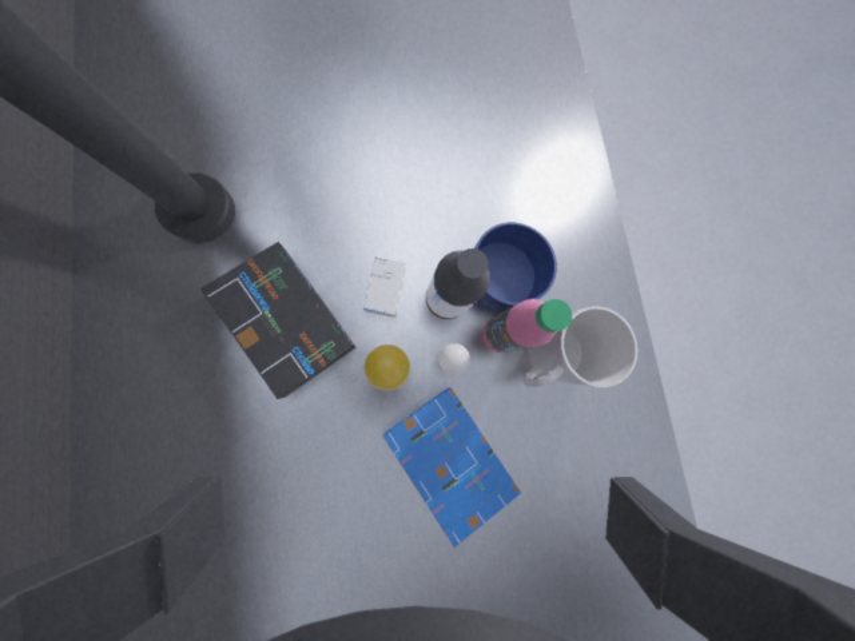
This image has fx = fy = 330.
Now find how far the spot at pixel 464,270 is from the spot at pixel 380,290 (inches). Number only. 6.1
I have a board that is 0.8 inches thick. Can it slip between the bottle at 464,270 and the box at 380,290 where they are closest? Yes
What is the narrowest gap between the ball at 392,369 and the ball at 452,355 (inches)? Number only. 1.5
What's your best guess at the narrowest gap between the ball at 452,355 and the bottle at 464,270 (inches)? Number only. 1.4
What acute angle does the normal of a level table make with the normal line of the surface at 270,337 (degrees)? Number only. 0
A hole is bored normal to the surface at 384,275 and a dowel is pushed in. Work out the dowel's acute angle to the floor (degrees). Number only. 90
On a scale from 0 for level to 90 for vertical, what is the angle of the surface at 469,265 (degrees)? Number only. 0
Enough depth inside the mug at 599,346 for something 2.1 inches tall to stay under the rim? Yes
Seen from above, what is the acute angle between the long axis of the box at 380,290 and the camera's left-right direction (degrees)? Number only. 80
